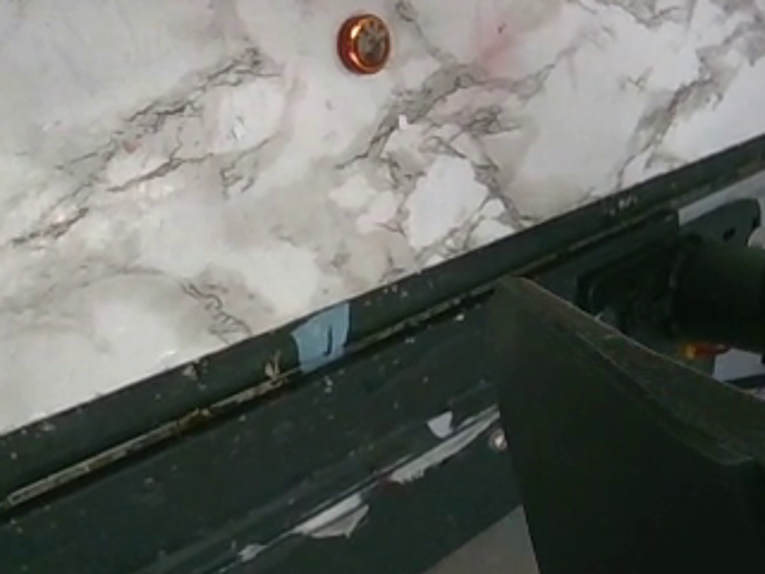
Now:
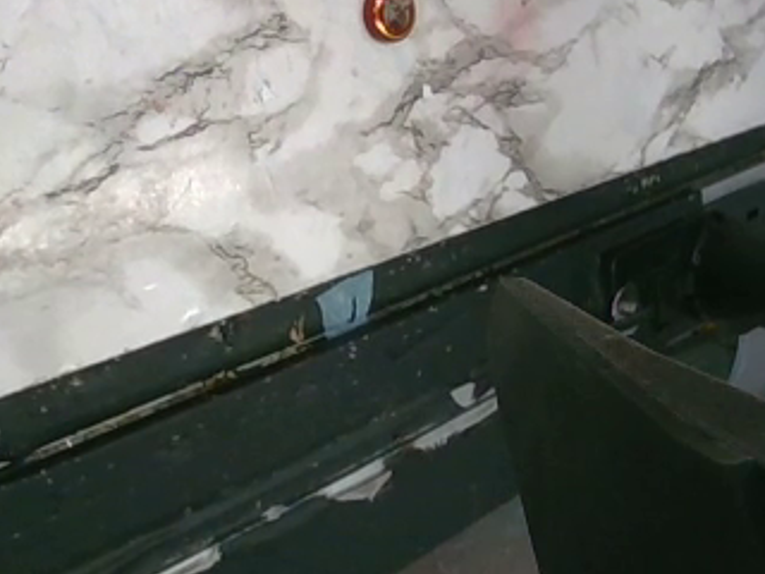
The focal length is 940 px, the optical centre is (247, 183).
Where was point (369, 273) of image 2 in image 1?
[345, 306]
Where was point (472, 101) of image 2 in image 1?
[448, 131]
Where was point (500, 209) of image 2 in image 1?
[477, 238]
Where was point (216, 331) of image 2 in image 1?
[190, 370]
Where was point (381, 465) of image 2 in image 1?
[358, 499]
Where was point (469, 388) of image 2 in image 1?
[446, 418]
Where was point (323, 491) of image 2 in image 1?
[299, 528]
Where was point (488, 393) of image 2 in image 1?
[466, 422]
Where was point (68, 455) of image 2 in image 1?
[39, 502]
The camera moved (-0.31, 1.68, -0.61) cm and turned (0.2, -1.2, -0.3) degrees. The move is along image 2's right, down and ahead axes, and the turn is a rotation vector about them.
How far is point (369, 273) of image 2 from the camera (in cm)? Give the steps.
In image 1: (345, 306)
Lens distortion: small
Corrected for the turn = (345, 306) rotated by (-0.2, 1.2, 0.3) degrees = (364, 310)
Parallax in y = 310 - 273 = 37 px
Pixels from centre = 310 - 183 = 127 px
Depth = (focal length × move down - pixels from centre × move ahead) / parallax = (940 × 1.68 - 127 × (-0.61)) / 37 = (1579.2 - (-77.47)) / 37 = 1656.67 / 37 = 44.8 cm
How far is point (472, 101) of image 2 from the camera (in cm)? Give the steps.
In image 1: (448, 131)
Lens distortion: small
Corrected for the turn = (448, 131) rotated by (-0.2, 1.2, 0.3) degrees = (469, 135)
Parallax in y = 135 - 101 = 34 px
Pixels from centre = 135 - 183 = -48 px
Depth = (focal length × move down - pixels from centre × move ahead) / parallax = (940 × 1.68 - (-48) × (-0.61)) / 34 = (1579.2 - 29.28) / 34 = 1549.92 / 34 = 45.6 cm
